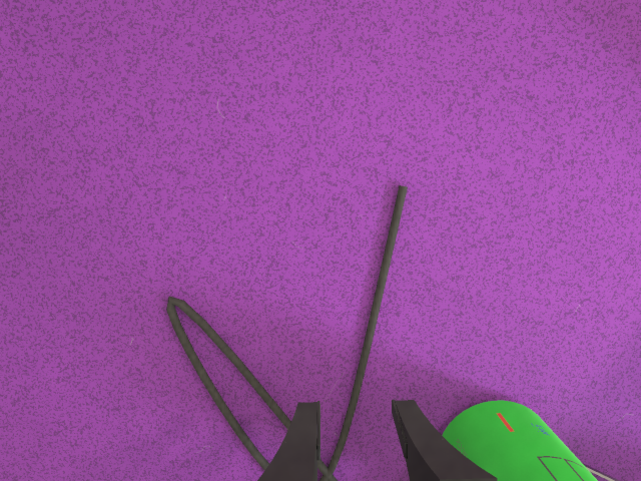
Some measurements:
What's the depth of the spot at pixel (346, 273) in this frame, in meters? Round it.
That's 0.23 m.
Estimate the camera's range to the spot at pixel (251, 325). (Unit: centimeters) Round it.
About 24 cm.
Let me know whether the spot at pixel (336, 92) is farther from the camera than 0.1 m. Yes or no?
yes
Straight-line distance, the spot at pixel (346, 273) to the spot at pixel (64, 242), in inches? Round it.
I get 7 in.
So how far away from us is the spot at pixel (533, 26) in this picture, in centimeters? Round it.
I'd say 21 cm.
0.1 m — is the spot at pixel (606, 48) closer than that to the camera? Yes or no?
no
